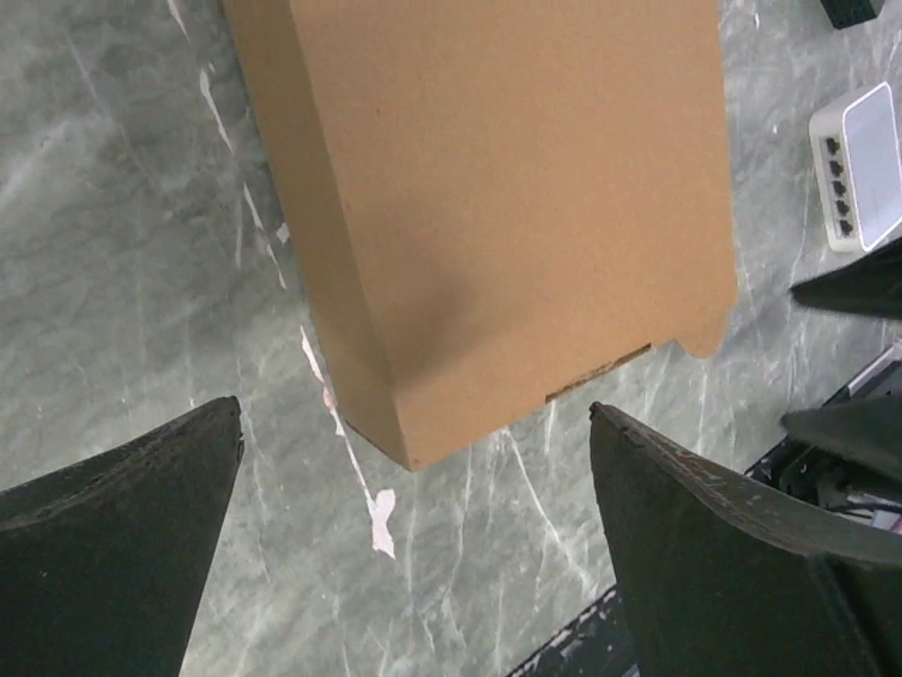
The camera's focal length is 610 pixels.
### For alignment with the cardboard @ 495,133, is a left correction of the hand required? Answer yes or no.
no

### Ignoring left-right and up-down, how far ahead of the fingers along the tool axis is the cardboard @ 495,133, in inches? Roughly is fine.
approximately 4 inches

